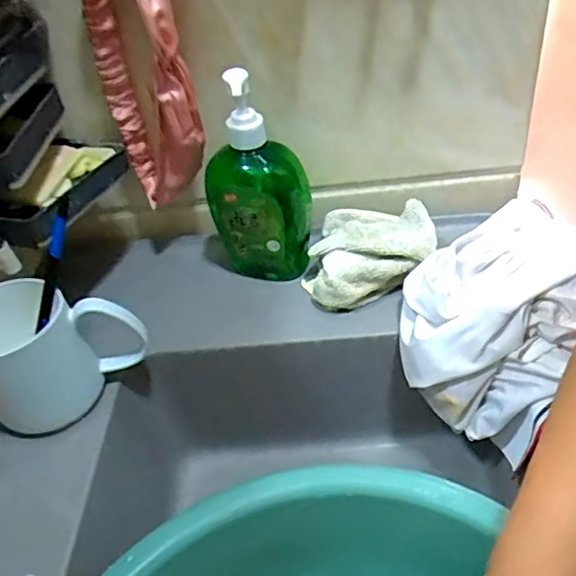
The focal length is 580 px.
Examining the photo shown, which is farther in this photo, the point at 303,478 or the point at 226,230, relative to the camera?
the point at 226,230

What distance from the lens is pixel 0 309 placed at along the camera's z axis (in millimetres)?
442

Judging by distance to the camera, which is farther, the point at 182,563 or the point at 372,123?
the point at 372,123

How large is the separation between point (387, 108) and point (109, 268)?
320mm

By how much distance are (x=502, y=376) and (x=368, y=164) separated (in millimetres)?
255

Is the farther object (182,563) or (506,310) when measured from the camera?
(506,310)

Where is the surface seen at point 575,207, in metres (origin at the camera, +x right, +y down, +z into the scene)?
(0.304, -0.085, 0.588)

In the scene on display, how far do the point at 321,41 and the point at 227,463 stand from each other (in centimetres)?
39.0

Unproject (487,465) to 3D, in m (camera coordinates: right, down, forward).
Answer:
(0.186, 0.165, 0.519)

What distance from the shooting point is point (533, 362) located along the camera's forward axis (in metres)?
0.42

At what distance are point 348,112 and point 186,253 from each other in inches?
8.44

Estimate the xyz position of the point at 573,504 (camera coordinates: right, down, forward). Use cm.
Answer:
(14.2, 10.7, 27.1)

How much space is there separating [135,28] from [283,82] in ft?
0.41

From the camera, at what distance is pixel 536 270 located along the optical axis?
45.3 centimetres

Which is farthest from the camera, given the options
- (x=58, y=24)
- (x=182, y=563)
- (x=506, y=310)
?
(x=58, y=24)

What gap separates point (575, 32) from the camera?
49.6 cm

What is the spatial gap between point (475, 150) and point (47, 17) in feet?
1.29

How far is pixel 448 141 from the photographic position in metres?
0.57

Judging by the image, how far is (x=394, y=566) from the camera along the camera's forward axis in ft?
1.33

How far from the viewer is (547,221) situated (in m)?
0.52

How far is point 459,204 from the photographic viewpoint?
61.2 cm

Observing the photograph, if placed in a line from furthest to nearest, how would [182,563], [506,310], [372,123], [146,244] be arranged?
[146,244], [372,123], [506,310], [182,563]

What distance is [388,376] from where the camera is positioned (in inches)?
20.73
